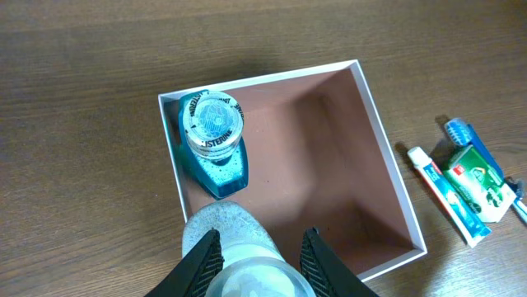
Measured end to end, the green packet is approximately 9.2 cm.
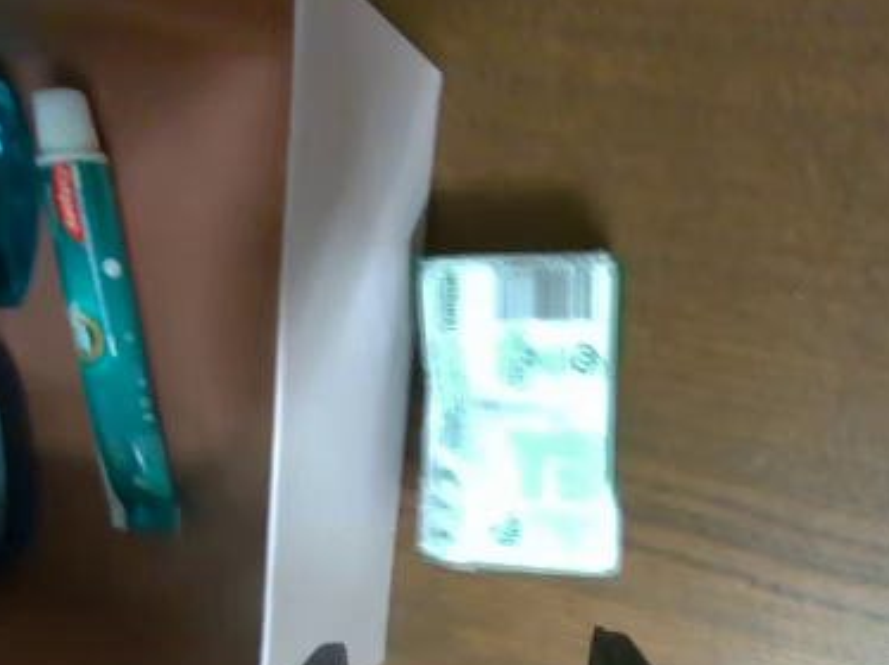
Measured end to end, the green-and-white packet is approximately 8.6 cm.
